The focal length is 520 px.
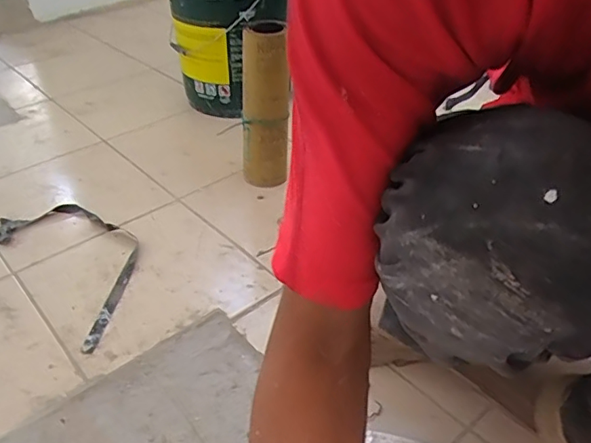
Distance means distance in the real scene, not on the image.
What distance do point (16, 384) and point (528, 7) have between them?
0.663m

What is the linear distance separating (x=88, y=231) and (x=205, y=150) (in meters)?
0.325

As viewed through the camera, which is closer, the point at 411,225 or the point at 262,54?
the point at 411,225

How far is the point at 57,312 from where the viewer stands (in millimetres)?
714

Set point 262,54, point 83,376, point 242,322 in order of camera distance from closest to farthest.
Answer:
1. point 83,376
2. point 242,322
3. point 262,54

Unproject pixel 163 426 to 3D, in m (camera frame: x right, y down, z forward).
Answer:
(-0.151, 0.235, 0.586)

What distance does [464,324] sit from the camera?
0.785 feet

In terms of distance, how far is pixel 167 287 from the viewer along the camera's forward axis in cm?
76.2

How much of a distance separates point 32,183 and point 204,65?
1.434ft

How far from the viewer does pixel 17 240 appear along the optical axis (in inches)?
33.73

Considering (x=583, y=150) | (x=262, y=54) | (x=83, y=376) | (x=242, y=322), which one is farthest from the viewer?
(x=262, y=54)

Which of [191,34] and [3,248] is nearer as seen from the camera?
[3,248]

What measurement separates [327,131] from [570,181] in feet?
0.391

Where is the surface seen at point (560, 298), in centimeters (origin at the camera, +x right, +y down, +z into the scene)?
(10.6, 3.1, 21.6)

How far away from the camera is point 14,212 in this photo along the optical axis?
905 mm

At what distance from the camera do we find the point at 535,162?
222 millimetres

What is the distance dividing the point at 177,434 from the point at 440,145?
469 mm

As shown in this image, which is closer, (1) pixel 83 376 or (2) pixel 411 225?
(2) pixel 411 225

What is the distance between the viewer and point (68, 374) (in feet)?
2.075

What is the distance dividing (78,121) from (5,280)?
0.565 meters

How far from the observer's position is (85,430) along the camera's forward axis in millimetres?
577

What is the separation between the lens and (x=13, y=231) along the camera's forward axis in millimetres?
871

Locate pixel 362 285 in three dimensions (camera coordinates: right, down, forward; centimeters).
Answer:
(4.1, 3.9, 32.3)
